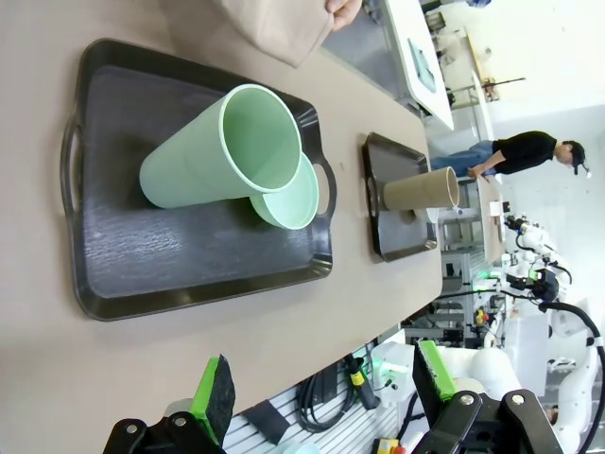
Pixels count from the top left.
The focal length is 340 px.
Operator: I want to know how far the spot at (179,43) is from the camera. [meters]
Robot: 0.381 metres
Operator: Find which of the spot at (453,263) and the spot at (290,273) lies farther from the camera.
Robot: the spot at (453,263)
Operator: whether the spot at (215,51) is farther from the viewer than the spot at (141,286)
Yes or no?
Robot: yes
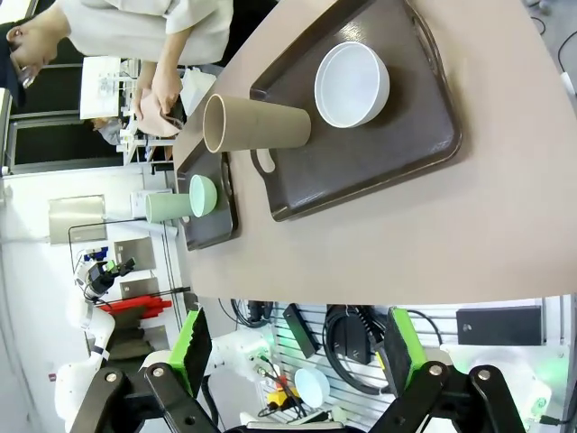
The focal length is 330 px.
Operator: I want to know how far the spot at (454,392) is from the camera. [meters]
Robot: 0.084 metres
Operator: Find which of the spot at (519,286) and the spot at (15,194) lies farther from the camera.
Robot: the spot at (15,194)
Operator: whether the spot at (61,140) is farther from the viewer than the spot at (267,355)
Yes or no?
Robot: yes
